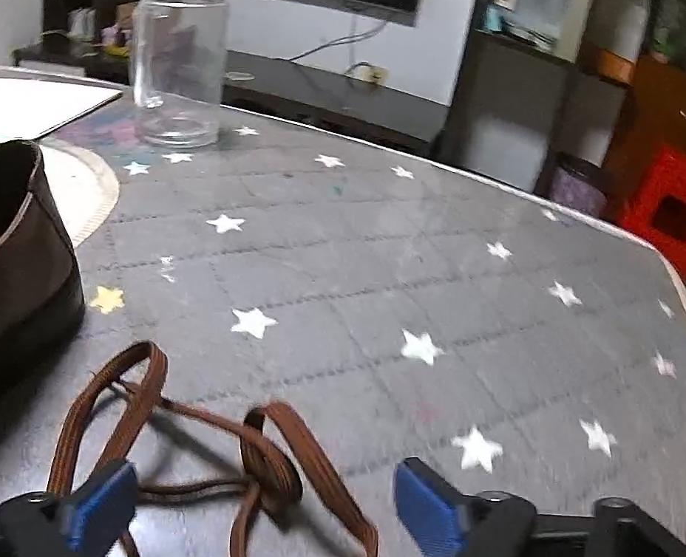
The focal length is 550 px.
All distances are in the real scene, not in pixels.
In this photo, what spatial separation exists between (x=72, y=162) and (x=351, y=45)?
2067 millimetres

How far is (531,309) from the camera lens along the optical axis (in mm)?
331

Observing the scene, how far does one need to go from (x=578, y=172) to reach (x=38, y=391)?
203.9cm

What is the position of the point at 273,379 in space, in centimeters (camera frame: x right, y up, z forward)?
(-3.1, -4.4, 23.9)

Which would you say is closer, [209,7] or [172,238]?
[172,238]

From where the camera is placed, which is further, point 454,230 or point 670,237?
point 670,237

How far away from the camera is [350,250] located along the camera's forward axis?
1.127 ft

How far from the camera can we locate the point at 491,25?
1.69m

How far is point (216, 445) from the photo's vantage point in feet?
0.66

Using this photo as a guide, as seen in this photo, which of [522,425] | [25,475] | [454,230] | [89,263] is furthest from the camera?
[454,230]

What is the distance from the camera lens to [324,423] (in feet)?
0.73

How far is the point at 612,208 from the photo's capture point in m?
1.91

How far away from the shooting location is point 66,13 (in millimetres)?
2217

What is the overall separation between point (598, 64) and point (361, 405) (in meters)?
1.97

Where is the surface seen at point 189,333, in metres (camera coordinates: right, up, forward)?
(-0.072, -0.025, 0.251)

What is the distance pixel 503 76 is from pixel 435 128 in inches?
15.34

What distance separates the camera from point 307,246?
1.110 feet

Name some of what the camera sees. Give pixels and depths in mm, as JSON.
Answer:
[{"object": "loose brown shoelace", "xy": [261, 464], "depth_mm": 180}]
